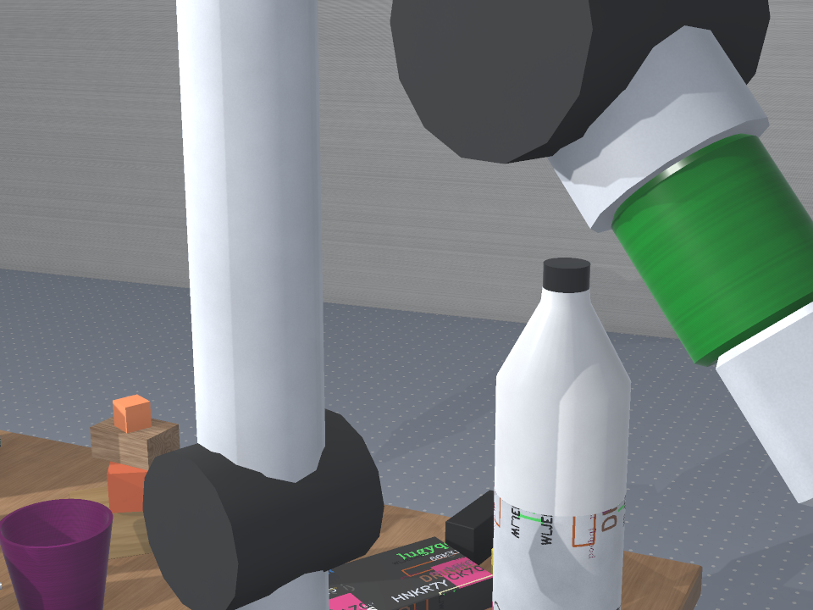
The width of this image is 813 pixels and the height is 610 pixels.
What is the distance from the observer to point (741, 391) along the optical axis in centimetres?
40.6

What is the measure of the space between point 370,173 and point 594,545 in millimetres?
3478

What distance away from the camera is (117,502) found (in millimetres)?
1054

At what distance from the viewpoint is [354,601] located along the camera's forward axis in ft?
3.106

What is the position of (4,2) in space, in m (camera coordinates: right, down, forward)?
(-1.484, -1.115, 4.588)

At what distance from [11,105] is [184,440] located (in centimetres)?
209.8

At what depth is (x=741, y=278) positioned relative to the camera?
408 mm

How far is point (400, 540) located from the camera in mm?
1104

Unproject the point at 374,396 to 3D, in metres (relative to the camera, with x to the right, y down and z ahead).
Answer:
(-0.089, 0.256, 3.468)

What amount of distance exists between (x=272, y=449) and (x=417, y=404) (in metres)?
2.742

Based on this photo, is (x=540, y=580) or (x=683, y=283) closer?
(x=683, y=283)

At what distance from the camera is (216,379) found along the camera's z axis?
0.668 m

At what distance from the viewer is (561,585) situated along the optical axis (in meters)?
0.808

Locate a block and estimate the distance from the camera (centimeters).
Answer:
[132,413], 105.9 centimeters

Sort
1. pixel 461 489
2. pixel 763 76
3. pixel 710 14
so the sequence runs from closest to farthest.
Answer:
pixel 710 14, pixel 461 489, pixel 763 76

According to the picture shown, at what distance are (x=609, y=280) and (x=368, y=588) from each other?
10.279ft

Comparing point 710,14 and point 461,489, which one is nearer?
point 710,14

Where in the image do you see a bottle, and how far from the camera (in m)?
[561,456], 0.784 m

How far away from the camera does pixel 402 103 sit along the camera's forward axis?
4.114 m
